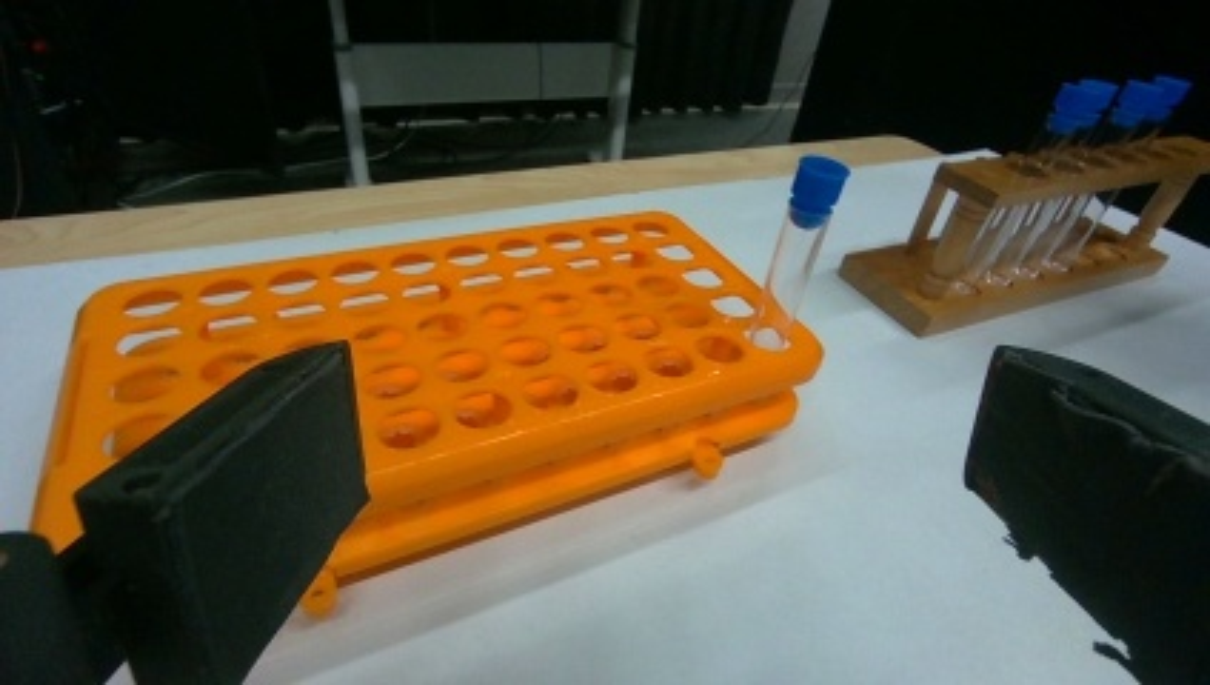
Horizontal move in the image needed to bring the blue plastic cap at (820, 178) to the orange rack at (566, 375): left.
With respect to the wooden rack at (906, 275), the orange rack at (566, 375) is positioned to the left in the frame.
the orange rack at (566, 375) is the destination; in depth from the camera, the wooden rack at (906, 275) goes closer
